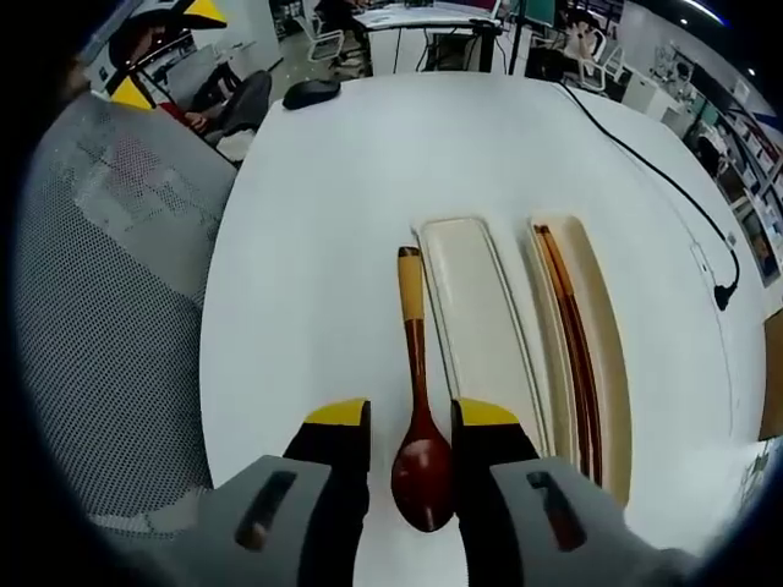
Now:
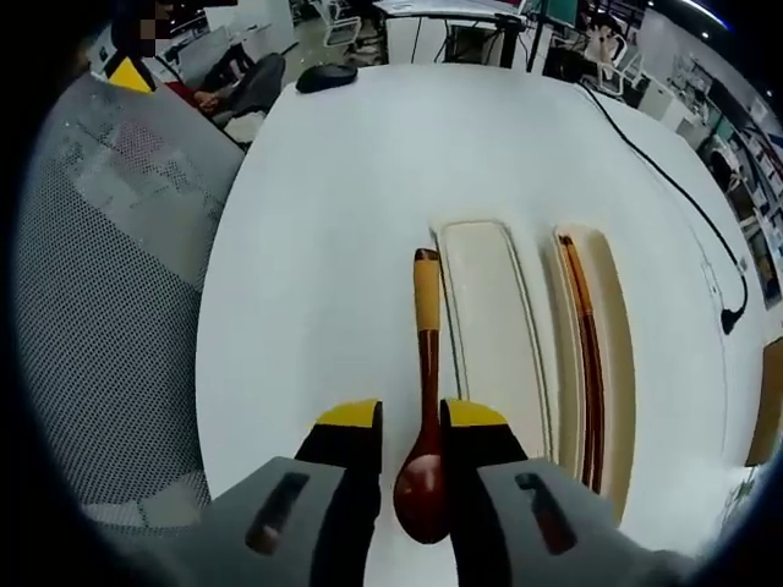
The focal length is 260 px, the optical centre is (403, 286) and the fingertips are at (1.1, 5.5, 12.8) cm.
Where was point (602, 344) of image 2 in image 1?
[587, 328]
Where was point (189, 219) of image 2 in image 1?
[186, 238]
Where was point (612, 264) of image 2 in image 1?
[591, 251]
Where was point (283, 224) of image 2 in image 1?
[276, 235]
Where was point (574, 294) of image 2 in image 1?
[553, 279]
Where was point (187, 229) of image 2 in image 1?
[185, 248]
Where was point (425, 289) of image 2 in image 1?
[409, 283]
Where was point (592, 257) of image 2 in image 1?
[572, 246]
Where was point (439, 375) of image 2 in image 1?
[426, 362]
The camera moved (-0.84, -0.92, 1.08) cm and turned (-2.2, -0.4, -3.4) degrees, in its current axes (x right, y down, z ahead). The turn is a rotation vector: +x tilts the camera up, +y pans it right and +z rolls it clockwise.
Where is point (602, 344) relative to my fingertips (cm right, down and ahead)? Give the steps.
In image 1: (587, 328)
Lens distortion: too large to triangulate
Estimated depth ≈ 13.4 cm
Right of the camera ≈ 13.4 cm
Down from the camera ≈ 3.9 cm
From the fingertips = (right, down, depth) − fingertips = (13.4, 3.9, 13.4) − (1.1, 5.5, 12.8) = (12.3, -1.6, 0.6) cm
Between the fingers? no
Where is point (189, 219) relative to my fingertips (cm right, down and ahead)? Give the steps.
In image 1: (186, 238)
Lens distortion: too large to triangulate
Estimated depth ≈ 18.0 cm
Right of the camera ≈ -20.7 cm
Down from the camera ≈ -6.4 cm
From the fingertips = (right, down, depth) − fingertips = (-20.7, -6.4, 18.0) − (1.1, 5.5, 12.8) = (-21.8, -11.9, 5.2) cm
Between the fingers? no
